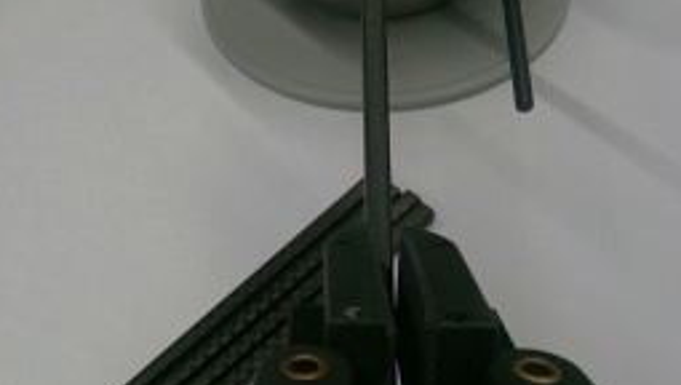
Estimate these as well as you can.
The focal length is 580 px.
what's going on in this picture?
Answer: a dark two-fingered gripper is holding a thin dark rod upright in the view, with more dark rods lying on a white surface and a round grey object at the top.
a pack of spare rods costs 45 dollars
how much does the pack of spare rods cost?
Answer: 45 dollars
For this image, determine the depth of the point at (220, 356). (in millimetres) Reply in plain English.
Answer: About 166 millimeters.
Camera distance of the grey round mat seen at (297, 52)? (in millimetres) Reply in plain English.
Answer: Roughly 236 millimeters from the viewpoint.
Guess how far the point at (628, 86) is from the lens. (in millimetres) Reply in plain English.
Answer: It's 222 millimeters away.
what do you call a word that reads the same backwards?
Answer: a palindrome
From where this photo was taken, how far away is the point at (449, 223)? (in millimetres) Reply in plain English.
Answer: Estimated at 192 millimeters.
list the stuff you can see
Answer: gripper fingers, dark rods, round grey object, white surface
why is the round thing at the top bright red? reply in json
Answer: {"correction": "the round thing at the top isn't red, it's grey"}
